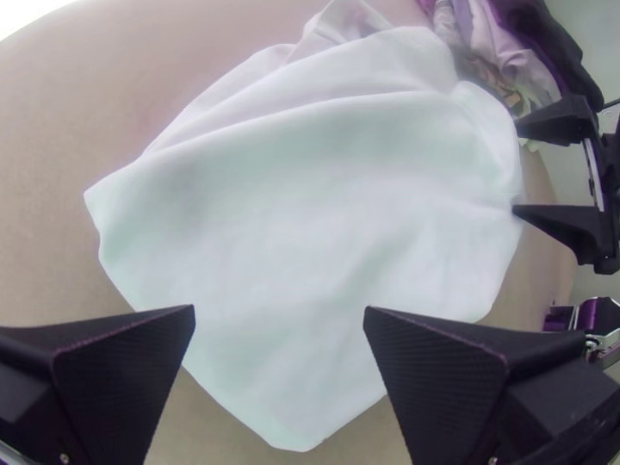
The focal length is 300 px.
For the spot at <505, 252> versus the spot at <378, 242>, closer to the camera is the spot at <378, 242>.
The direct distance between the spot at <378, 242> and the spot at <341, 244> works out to 2.0 centimetres.
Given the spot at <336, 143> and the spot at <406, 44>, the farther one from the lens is the spot at <406, 44>.
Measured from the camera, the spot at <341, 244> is 13.5 centimetres away.
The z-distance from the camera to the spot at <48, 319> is 11.3 centimetres.
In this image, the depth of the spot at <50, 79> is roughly 12.4 centimetres.
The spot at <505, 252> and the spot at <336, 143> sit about 14.4 centimetres from each other.
